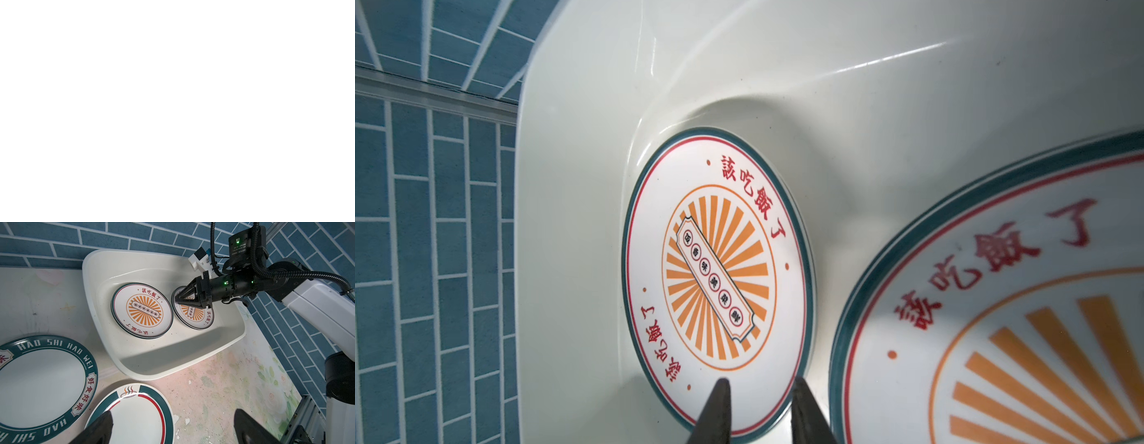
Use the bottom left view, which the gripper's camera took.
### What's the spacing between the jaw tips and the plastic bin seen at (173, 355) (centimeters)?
About 28 centimeters.

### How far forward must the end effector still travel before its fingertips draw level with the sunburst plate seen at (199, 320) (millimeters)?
About 385 millimeters.

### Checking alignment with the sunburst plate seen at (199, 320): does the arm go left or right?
Right.

